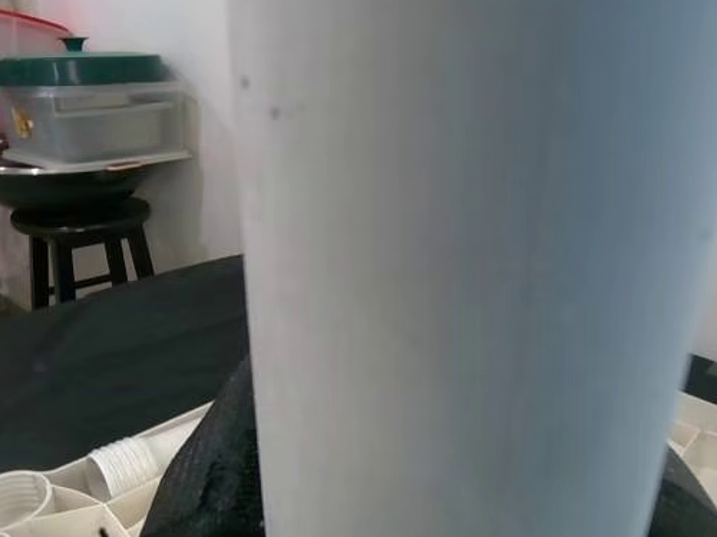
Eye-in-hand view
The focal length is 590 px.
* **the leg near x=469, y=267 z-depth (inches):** 2
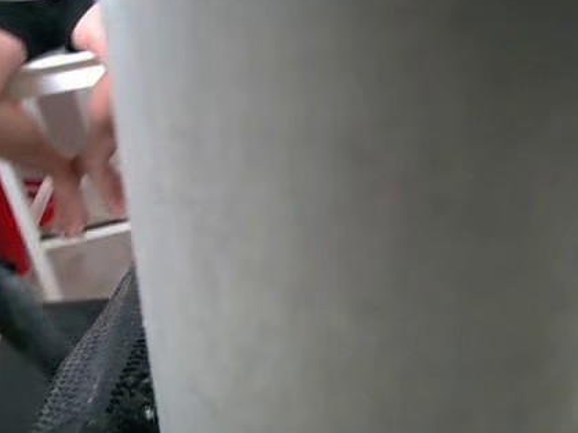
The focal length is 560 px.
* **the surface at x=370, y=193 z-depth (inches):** 2
